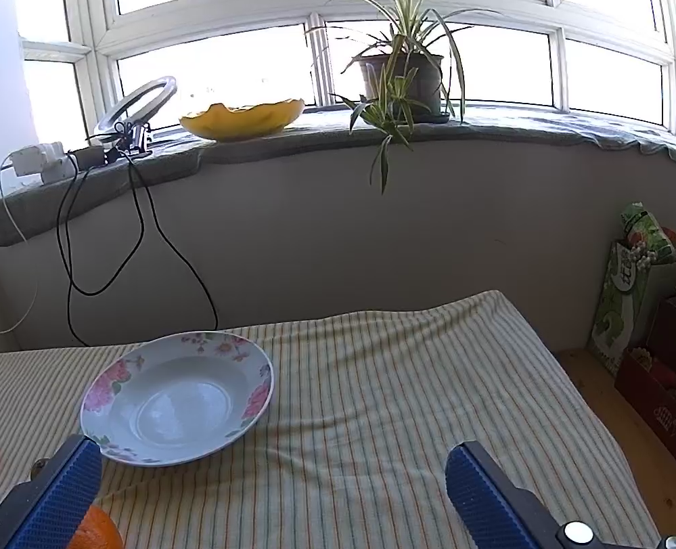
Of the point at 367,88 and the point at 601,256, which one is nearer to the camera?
the point at 367,88

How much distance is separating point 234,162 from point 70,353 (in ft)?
1.120

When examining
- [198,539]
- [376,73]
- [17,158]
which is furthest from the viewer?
[17,158]

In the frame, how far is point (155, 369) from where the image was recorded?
37.4 centimetres

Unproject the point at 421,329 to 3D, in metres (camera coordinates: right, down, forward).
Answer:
(0.088, 0.056, 0.432)

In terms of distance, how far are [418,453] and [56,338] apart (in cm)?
66.9

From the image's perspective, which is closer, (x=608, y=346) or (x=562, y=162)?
(x=562, y=162)

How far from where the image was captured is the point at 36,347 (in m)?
0.635

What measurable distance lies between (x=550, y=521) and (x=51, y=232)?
0.711 meters

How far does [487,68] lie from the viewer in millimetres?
1281

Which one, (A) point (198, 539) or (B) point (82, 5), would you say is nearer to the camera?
(A) point (198, 539)

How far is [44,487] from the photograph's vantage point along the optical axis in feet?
0.212

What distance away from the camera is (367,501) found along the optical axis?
0.820 feet

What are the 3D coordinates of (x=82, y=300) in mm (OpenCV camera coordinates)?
(-429, 35, 610)

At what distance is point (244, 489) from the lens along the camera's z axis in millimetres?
265

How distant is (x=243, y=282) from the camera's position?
0.643 metres

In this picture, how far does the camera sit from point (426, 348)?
0.405 meters

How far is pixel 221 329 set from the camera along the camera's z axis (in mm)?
672

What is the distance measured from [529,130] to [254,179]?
1.443 feet

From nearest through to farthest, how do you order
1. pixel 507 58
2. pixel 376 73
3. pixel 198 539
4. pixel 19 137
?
pixel 198 539 < pixel 376 73 < pixel 19 137 < pixel 507 58

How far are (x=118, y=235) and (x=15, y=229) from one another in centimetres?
20.1

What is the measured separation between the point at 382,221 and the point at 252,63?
889 millimetres

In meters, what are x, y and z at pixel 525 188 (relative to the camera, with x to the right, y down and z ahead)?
(0.310, -0.145, 0.629)
